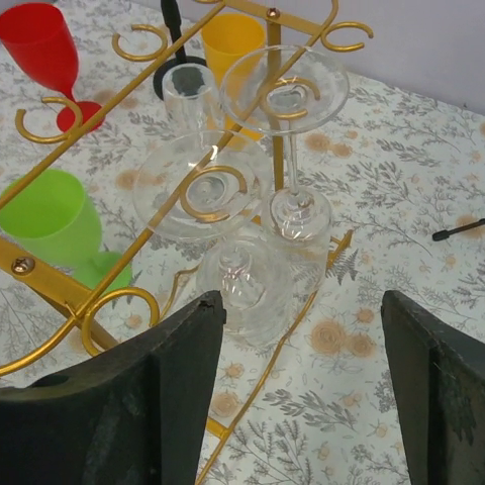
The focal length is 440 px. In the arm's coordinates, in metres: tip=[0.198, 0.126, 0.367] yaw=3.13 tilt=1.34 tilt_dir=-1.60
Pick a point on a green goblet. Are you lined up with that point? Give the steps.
Green goblet: pixel (49, 217)
Spot straight below the gripper: (282, 415)
Offset right in the image ≈ -0.252 m
Offset up in the image ≈ 0.185 m
Image right, in the arm's axes = (cos(yaw), sin(yaw)) = (cos(3.13), sin(3.13)) = (-1.000, 0.012)
Image up, in the arm's axes = (-sin(yaw), cos(yaw)) = (-0.012, -1.000)
Move = offset right × image right + offset up × image up = -0.252 × (-1.000, 0.012) + 0.185 × (-0.012, -1.000) = (0.250, -0.188) m
Target = tip + move = (0.198, 0.126) + (0.250, -0.188) = (0.448, -0.062) m
Distance to move = √(0.250² + (-0.188)²) = 0.313 m
Lined up (within 0.02 m)? 0.313 ≥ 0.02, so no
